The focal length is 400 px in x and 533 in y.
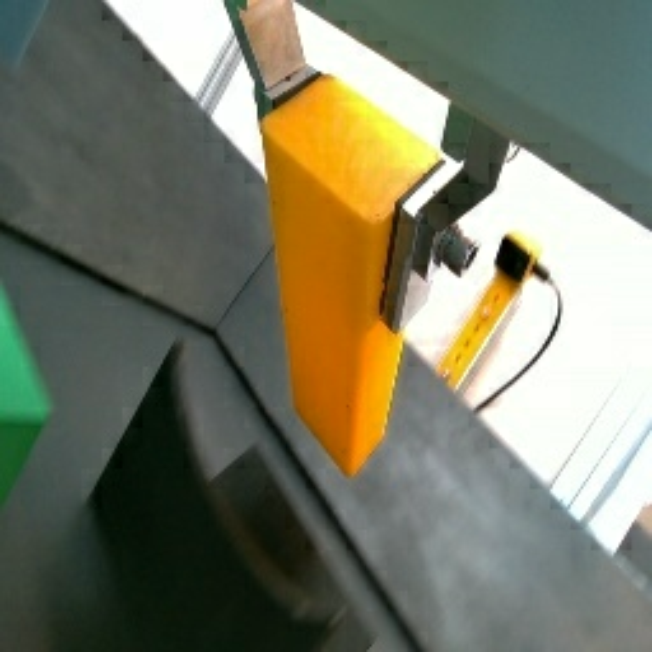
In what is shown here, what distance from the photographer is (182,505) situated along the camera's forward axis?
0.554 feet

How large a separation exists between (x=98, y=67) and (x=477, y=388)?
1.753 ft

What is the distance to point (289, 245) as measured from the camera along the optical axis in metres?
0.150

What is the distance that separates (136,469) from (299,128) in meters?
0.140

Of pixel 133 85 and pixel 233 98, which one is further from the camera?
pixel 233 98

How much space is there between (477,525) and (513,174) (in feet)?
1.340

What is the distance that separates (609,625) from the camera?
33.9 cm

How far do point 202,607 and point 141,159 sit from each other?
0.366 metres

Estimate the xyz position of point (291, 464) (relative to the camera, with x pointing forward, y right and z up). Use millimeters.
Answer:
(404, -27, -103)

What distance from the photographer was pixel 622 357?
48.3 centimetres

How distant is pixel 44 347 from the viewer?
0.252 metres

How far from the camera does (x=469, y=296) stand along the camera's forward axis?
581 millimetres

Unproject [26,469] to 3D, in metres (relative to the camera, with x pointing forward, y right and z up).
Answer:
(0.182, -0.134, -0.049)

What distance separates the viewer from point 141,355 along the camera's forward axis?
0.336 m

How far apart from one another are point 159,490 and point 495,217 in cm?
55.4

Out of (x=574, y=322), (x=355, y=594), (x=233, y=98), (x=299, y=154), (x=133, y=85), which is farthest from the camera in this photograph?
(x=233, y=98)

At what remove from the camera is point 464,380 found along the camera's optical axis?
569 millimetres

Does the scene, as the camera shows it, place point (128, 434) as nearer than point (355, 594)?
Yes

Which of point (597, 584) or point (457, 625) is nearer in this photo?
point (457, 625)

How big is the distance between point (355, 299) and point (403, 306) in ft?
0.055

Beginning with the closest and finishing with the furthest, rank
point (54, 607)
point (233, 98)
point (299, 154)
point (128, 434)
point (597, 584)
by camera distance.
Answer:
point (299, 154) → point (54, 607) → point (128, 434) → point (597, 584) → point (233, 98)

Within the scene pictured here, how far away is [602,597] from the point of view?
1.152 feet

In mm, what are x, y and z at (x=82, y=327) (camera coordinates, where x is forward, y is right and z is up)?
(300, -178, 1)
